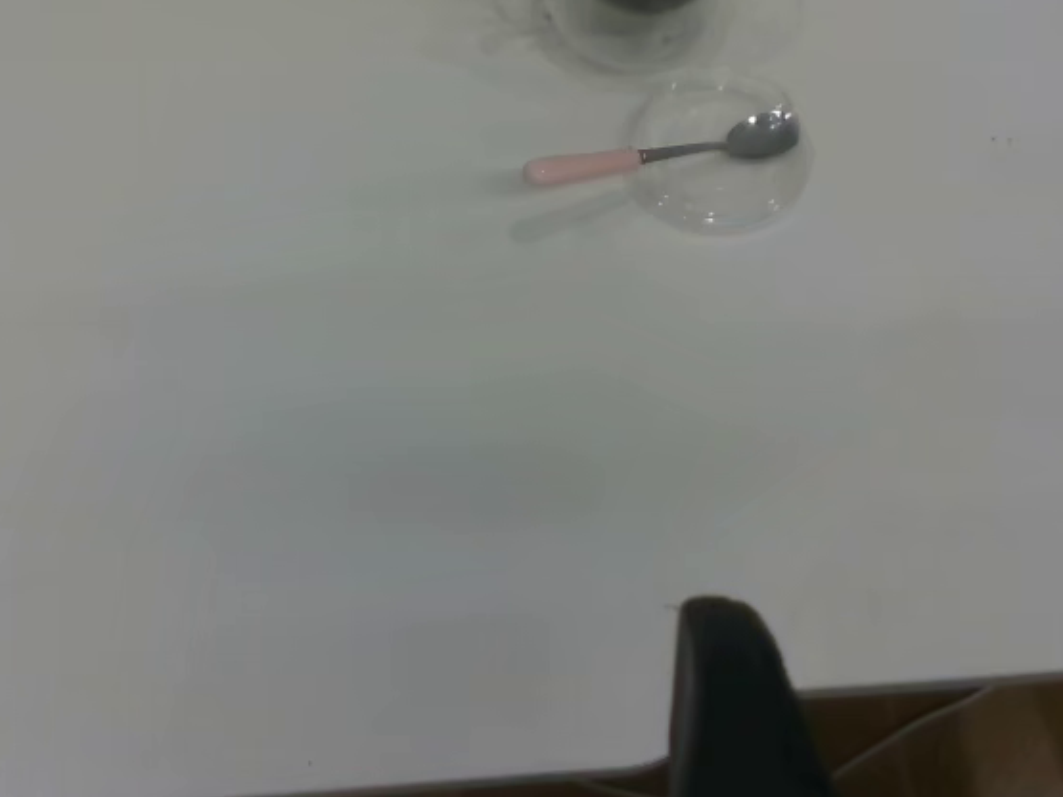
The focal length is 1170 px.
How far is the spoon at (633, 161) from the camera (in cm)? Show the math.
Physical span ≈ 13.1 cm
Opposite edges: (531, 183), (797, 128)
Apparent span = √((797 - 531)² + (183 - 128)²) = 272 px
Distance = focal length · physical span / apparent span = 1170 · 13.1 / 272 = 56.3 cm
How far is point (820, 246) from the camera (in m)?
0.548
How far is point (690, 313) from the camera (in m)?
0.534
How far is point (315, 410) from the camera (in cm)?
51.6
